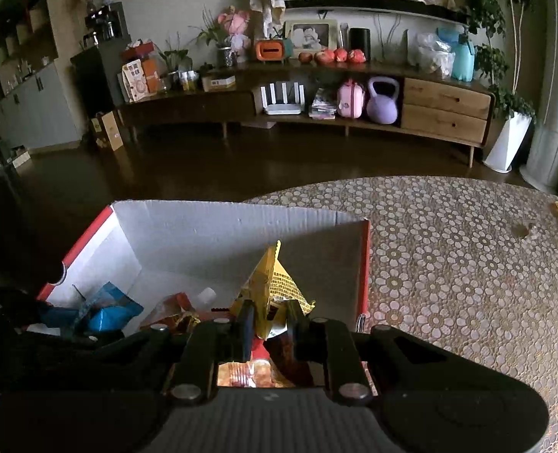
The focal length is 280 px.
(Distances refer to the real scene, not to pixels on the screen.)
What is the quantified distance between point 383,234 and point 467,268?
127 mm

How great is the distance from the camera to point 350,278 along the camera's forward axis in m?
0.280

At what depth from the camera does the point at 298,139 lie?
1715 millimetres

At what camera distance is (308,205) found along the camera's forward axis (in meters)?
0.432

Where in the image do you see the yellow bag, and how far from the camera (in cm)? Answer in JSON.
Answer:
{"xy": [269, 285], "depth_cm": 13.7}

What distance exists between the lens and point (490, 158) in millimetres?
1334

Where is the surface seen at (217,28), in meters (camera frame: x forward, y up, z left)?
(1.552, 1.328, 0.398)

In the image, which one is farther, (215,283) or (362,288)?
(215,283)

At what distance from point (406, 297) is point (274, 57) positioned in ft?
5.253

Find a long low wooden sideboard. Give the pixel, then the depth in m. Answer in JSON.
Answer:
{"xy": [311, 102], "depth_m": 1.668}

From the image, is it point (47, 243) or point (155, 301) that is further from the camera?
point (47, 243)

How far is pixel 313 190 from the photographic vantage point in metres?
0.460

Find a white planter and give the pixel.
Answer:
[510, 140]

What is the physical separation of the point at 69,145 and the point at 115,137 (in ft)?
3.076

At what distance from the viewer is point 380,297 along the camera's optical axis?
0.980 feet

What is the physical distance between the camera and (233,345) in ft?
0.297

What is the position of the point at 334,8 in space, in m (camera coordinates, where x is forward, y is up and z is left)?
(1.357, 1.334, -0.348)

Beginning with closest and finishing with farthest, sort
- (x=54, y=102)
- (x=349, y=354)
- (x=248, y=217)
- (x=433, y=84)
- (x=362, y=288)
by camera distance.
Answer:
1. (x=349, y=354)
2. (x=362, y=288)
3. (x=248, y=217)
4. (x=433, y=84)
5. (x=54, y=102)

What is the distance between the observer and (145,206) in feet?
0.940

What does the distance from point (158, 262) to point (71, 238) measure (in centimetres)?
136.2

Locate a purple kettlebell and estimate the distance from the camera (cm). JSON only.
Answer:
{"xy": [381, 100], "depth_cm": 137.6}
